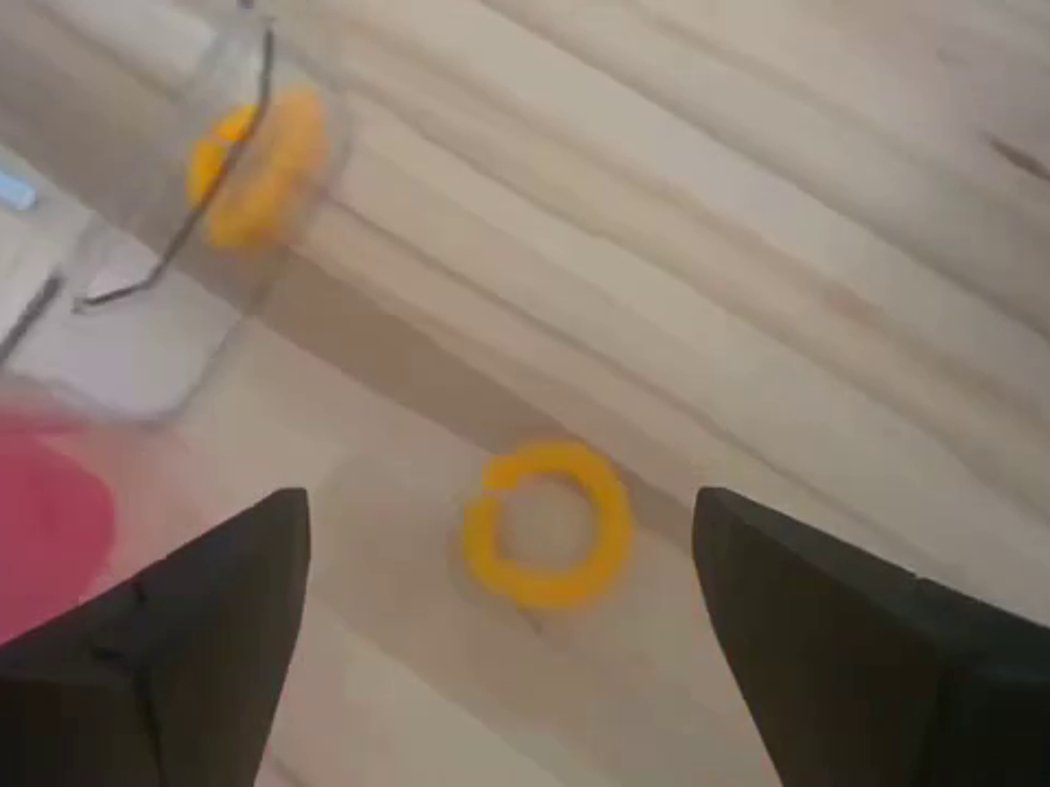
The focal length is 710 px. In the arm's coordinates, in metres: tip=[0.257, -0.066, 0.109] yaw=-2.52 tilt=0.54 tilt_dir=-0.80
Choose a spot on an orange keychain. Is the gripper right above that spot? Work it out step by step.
Orange keychain: at (545, 521)
Spot straight below the gripper: (508, 518)
Offset right in the image ≈ 0.012 m
Offset up in the image ≈ -0.002 m
Image right, in the arm's axes = (cos(yaw), sin(yaw)) = (cos(-2.52), sin(-2.52)) = (-0.813, -0.582)
Image up, in the arm's axes = (-sin(yaw), cos(yaw)) = (0.582, -0.813)
Move = offset right · image right + offset up · image up = 0.012 · (-0.813, -0.582) + (-0.002) · (0.582, -0.813) = (-0.011, -0.005) m
Target = tip + move = (0.257, -0.066) + (-0.011, -0.005) = (0.246, -0.071) m
Length of the move = √((-0.011)² + (-0.005)²) = 0.012 m
Lined up (within 0.02 m)? 0.012 < 0.02, so yes
